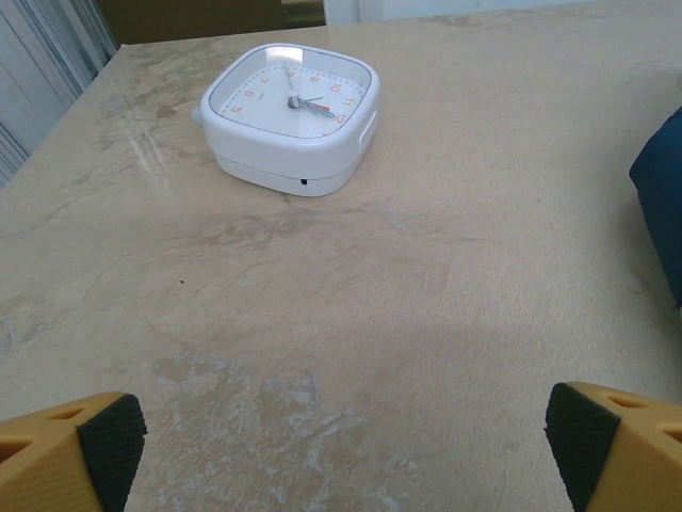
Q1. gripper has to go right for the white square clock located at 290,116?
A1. No

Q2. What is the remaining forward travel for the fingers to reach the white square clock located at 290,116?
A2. Roughly 180 millimetres

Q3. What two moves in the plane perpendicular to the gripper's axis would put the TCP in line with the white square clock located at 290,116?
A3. Left 32 millimetres, then up 38 millimetres

